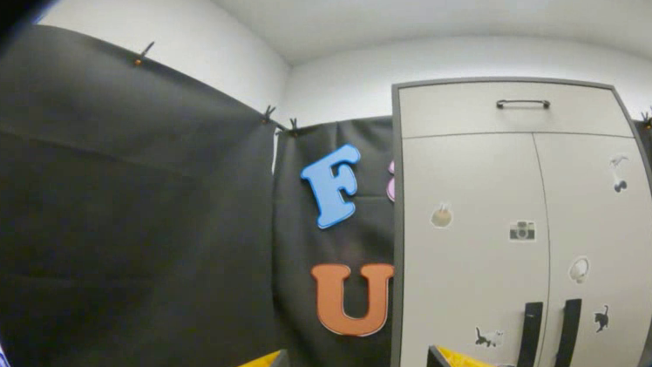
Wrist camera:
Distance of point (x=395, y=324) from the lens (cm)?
Estimated at 37.7 cm.
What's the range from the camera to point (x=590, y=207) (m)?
About 0.301 m from the camera.
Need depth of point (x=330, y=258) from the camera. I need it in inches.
The depth is 38.3 in.
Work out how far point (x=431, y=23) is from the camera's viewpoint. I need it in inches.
Maybe 65.3 in.
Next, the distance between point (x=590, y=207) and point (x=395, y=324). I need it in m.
The distance is about 0.403 m.
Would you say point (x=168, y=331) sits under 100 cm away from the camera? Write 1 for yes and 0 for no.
1
